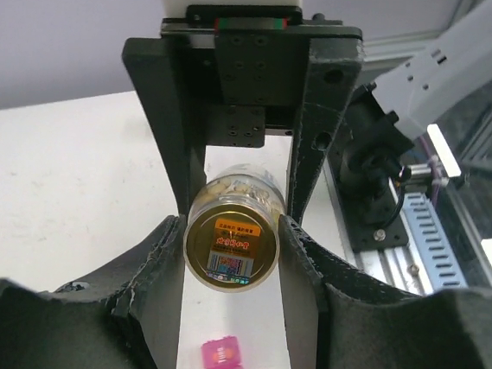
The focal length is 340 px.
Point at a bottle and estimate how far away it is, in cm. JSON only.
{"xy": [230, 238], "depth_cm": 14.0}
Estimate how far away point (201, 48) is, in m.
0.15
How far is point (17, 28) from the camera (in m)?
0.57
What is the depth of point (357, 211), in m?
0.45
